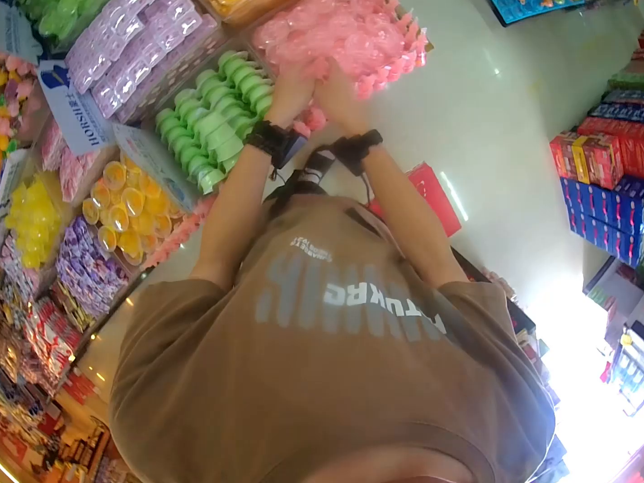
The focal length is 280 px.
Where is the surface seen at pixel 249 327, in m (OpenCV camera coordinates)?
(-0.059, 0.070, 0.213)

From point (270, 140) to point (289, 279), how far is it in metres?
0.221

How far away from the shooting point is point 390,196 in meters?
0.374

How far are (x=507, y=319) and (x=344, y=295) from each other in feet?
0.673

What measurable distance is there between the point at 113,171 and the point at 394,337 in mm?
688

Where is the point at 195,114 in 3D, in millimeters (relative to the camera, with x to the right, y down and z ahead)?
(-286, -278, 525)

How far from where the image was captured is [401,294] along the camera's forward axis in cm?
30.3

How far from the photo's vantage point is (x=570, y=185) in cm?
140.7

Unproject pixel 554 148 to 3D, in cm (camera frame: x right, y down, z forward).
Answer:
(160.5, -62.6, 133.1)

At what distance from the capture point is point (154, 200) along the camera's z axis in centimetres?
56.1

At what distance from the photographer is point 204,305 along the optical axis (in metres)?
0.252

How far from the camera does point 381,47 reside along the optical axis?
46.8cm

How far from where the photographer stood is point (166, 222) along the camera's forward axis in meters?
0.605

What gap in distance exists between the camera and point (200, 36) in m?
0.379

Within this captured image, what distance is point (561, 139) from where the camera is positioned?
1.304m
